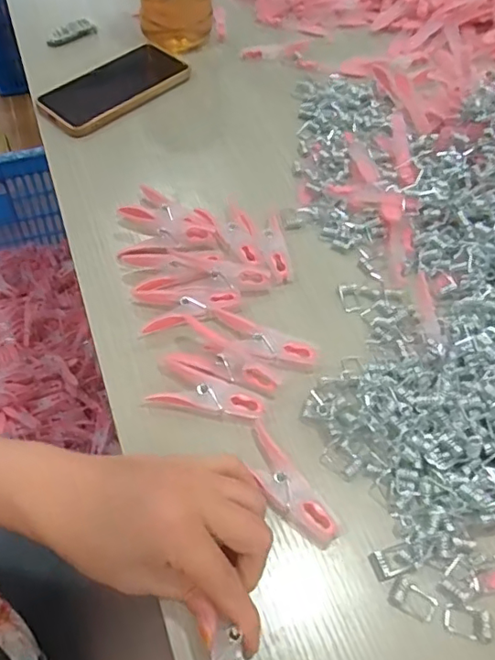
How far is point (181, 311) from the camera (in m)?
0.414
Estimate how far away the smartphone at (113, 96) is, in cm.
58.9
